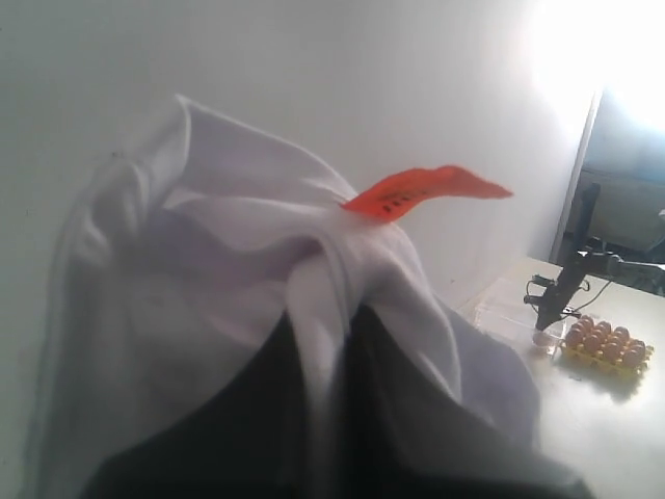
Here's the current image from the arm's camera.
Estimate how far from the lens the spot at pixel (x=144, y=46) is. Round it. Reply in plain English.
Estimated at 0.50m.

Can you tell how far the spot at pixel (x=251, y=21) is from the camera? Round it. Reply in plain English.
Close to 0.60m.

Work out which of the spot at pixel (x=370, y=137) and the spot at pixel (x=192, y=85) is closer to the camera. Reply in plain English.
The spot at pixel (x=192, y=85) is in front.

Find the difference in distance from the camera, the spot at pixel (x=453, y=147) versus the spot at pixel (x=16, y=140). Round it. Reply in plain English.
The spot at pixel (x=453, y=147) is 0.79m farther back.

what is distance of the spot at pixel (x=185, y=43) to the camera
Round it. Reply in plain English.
I'd estimate 0.53m.

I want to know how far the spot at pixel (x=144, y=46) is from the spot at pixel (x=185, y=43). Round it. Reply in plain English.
About 0.05m.

